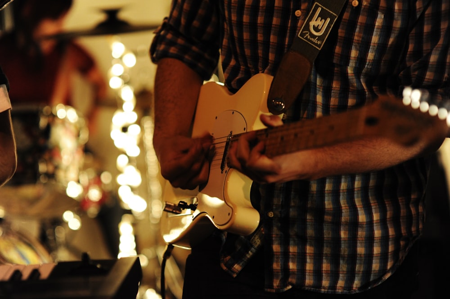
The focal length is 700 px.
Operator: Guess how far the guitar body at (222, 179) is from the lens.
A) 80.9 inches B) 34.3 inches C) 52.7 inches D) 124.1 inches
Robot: C
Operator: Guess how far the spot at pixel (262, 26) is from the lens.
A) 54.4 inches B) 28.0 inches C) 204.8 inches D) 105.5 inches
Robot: A
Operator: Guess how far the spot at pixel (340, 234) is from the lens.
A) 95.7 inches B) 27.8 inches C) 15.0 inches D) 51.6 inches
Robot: D
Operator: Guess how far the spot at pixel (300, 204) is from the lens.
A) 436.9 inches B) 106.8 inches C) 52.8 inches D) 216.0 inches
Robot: C
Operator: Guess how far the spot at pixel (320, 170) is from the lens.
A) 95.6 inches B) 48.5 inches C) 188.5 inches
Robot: B
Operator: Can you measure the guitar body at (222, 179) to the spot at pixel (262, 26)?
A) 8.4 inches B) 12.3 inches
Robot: B
